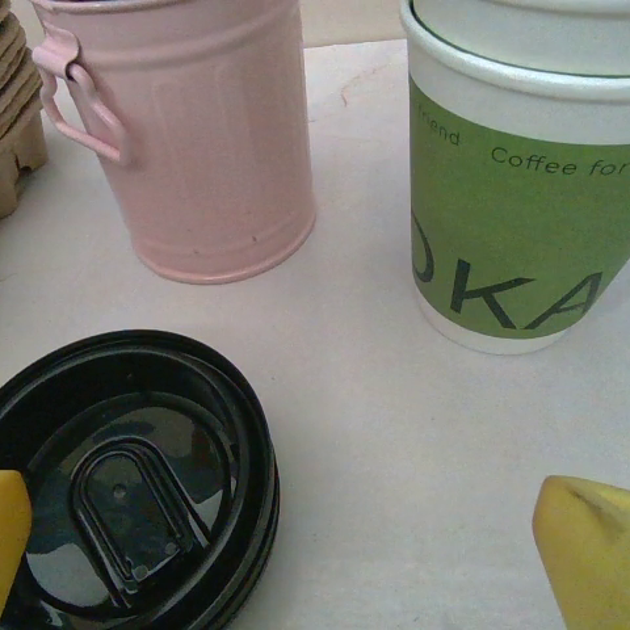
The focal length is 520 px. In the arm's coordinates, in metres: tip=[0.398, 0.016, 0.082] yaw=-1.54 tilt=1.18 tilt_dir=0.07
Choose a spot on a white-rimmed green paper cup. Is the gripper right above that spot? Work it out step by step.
White-rimmed green paper cup: pixel (541, 197)
Where the gripper would land: (307, 590)
Offset right in the picture ≈ 0.065 m
Offset up in the picture ≈ 0.069 m
Picture right, in the arm's axes = (cos(yaw), sin(yaw)) = (cos(-1.54), sin(-1.54)) = (0.031, -1.000)
Picture up, in the arm's axes = (-sin(yaw), cos(yaw)) = (1.000, 0.031)
Move = offset right * picture right + offset up * picture up = 0.065 * (0.031, -1.000) + 0.069 * (1.000, 0.031) = (0.071, -0.063) m
Goal = tip + move = (0.398, 0.016) + (0.071, -0.063) = (0.469, -0.047) m
Distance to move = sqrt(0.071^2 + (-0.063)^2) = 0.095 m
Lined up (within 0.02 m)? 0.095 >= 0.02, so no
